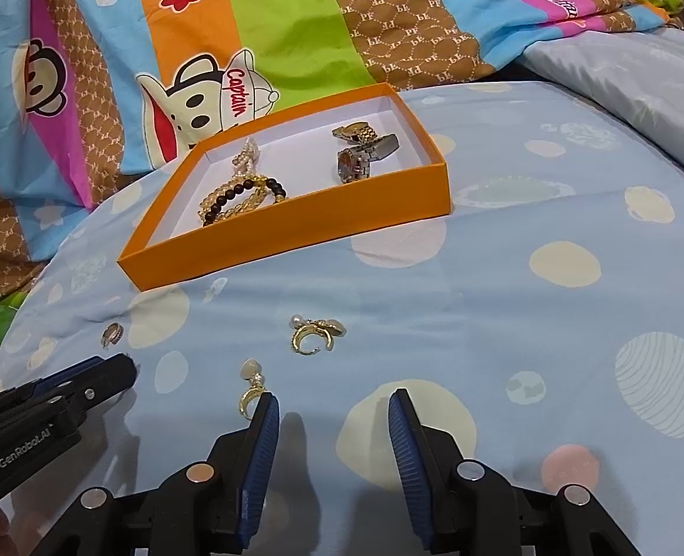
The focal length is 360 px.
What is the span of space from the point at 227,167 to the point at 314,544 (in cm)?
33.3

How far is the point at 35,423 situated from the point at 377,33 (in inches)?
20.96

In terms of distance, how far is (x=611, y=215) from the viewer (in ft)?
0.519

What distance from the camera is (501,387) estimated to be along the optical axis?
0.381 feet

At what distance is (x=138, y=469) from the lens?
0.428 ft

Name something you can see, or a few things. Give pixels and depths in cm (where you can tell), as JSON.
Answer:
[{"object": "pearl", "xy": [314, 333], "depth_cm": 15.9}, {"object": "pale bead", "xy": [252, 389]}]

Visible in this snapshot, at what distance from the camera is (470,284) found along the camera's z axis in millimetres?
154

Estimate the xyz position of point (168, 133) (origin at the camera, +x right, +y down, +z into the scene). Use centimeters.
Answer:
(-25.7, -22.2, 47.5)

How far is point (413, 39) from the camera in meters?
0.399

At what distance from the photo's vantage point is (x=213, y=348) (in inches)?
6.70

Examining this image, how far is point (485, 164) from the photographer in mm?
222

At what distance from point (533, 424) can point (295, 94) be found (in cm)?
48.0

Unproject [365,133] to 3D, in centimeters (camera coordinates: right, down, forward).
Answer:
(1.9, -11.9, 28.5)

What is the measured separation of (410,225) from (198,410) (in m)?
0.140

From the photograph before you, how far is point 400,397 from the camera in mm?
109

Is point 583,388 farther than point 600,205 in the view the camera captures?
No

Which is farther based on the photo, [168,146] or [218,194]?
[168,146]

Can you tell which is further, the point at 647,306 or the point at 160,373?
the point at 160,373
